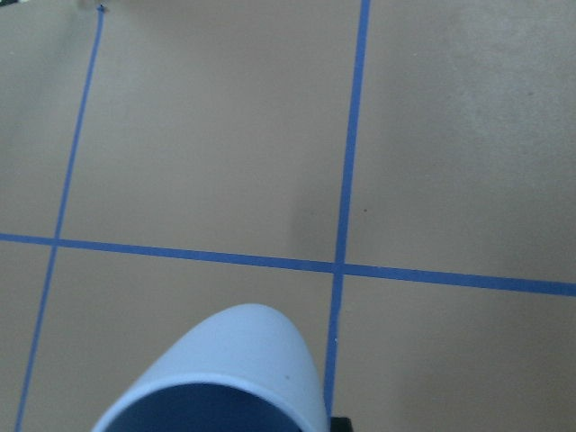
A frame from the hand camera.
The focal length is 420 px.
closest to cam between the spot at [249, 297] and the spot at [309, 365]? Answer in a sentence. -> It's the spot at [309, 365].
Which is nearer to us in this shot, the spot at [355, 39] or the spot at [408, 360]? Tell me briefly. -> Looks like the spot at [408, 360].
Please estimate how far the spot at [249, 297] lies from the spot at [309, 365]. Tell me briefly. -> Just about 28.3 centimeters.
Distance of the spot at [49, 205] from the lens? Answer in a sentence. -> The depth is 59.6 centimeters.
